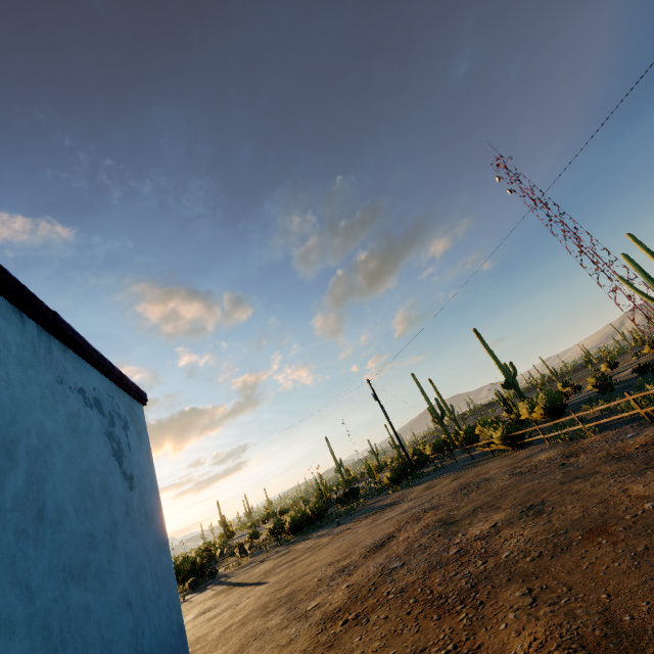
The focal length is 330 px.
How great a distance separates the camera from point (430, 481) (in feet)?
65.9

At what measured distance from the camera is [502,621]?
3.59 meters

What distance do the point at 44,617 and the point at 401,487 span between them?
76.6ft

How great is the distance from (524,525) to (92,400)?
289 inches

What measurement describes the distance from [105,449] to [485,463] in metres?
18.5

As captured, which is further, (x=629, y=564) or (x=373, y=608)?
(x=373, y=608)

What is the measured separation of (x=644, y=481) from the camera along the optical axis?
5.42 meters

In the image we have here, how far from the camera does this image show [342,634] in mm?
5273

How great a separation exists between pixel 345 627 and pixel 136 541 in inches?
147

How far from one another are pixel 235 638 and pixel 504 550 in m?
6.57

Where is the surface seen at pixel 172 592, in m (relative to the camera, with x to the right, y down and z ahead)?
(-2.33, 4.00, 4.93)

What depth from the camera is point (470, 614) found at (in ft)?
13.3

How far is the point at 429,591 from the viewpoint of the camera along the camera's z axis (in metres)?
5.16

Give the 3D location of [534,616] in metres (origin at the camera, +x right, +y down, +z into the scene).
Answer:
(2.18, 3.04, 3.43)

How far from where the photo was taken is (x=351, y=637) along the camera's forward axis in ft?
16.5

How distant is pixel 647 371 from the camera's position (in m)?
24.3

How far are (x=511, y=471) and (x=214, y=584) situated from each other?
18097 mm

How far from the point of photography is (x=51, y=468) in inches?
122

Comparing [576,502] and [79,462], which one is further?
[576,502]

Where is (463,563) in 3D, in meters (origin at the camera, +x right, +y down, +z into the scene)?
(2.31, 4.01, 5.54)

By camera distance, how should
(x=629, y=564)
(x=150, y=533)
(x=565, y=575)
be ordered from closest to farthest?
(x=629, y=564) < (x=565, y=575) < (x=150, y=533)

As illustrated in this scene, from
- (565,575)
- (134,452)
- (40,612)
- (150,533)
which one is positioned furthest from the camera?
(134,452)

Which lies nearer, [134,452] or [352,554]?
[134,452]
